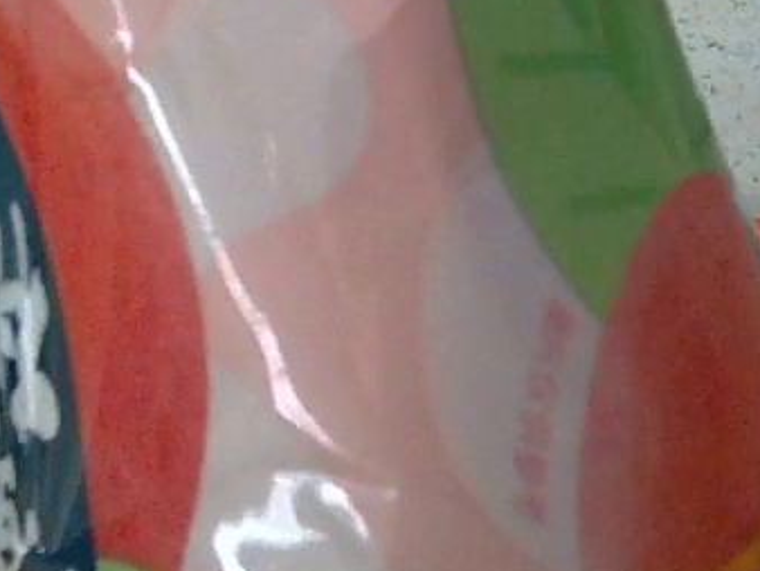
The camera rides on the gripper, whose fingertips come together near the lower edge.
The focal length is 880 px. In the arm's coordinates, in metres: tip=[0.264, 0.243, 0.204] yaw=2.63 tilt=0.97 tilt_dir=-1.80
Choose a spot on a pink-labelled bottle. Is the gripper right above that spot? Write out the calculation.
Pink-labelled bottle: pixel (396, 250)
Going straight down, the gripper lands at: (457, 562)
Error right in the picture ≈ 0.019 m (measured in the arm's xy plane; from this camera angle, the point appears left of the landing spot)
Error up in the picture ≈ 0.011 m
Picture right, in the arm's axes = (cos(yaw), sin(yaw)) = (cos(2.63), sin(2.63)) = (-0.872, 0.490)
Picture up, in the arm's axes = (-sin(yaw), cos(yaw)) = (-0.490, -0.872)
Move = error right × picture right + error up × picture up = 0.019 × (-0.872, 0.490) + 0.011 × (-0.490, -0.872) = (-0.022, 0.000) m
New position = tip + move = (0.264, 0.243) + (-0.022, 0.000) = (0.242, 0.243) m
Distance to move = √((-0.022)² + 0.000²) = 0.022 m
Lined up (within 0.02 m)? 0.022 ≥ 0.02, so no
